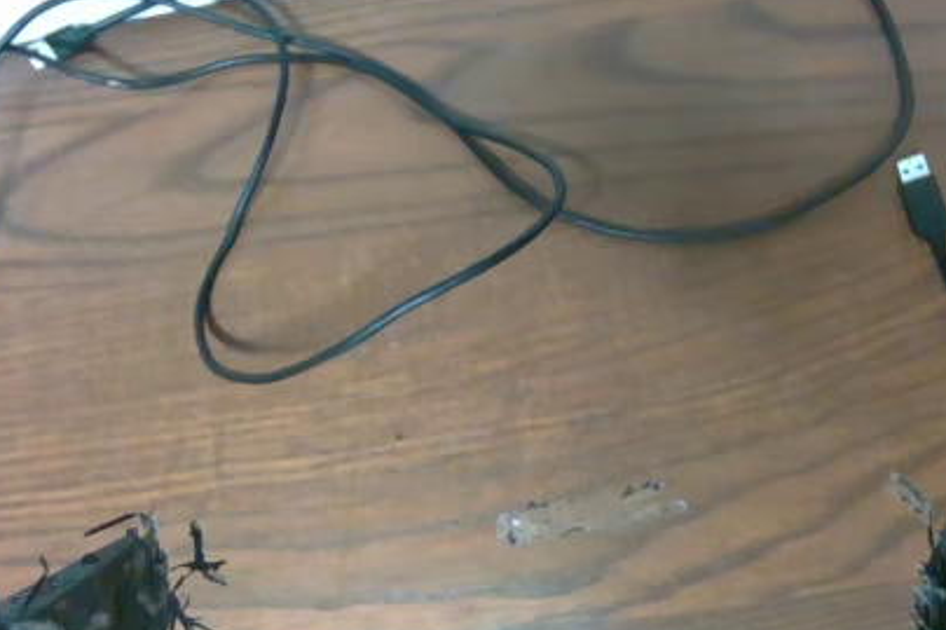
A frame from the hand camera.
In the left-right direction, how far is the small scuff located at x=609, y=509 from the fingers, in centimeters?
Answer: Should be 3.4 cm right.
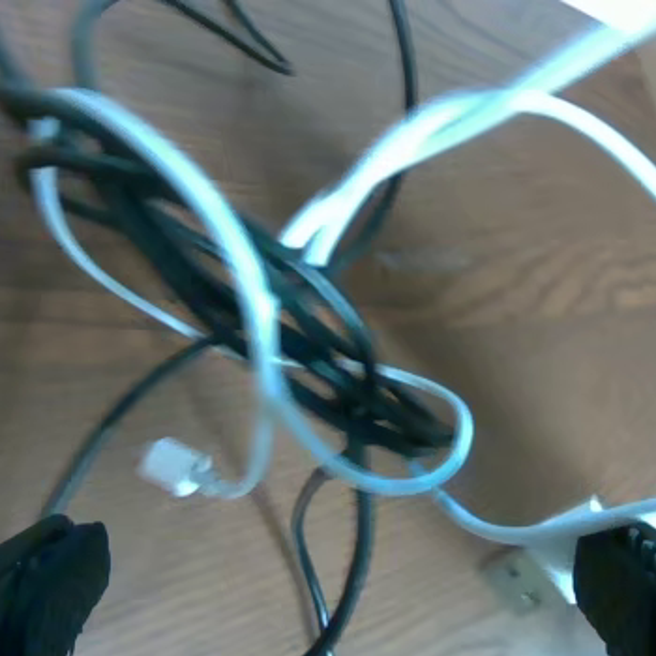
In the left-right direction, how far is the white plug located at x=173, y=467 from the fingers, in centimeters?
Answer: Should be 6.8 cm left.
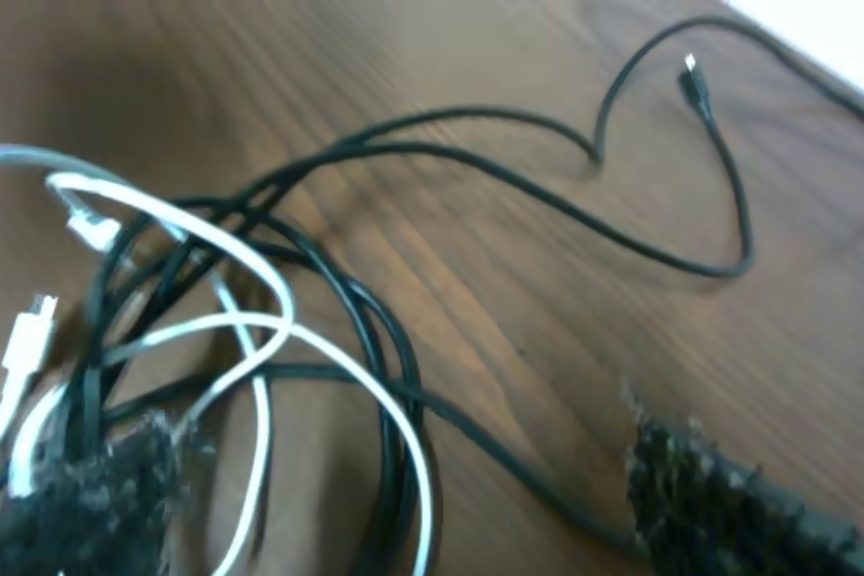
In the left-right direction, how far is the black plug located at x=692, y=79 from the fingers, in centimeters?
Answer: Should be 17.3 cm right.
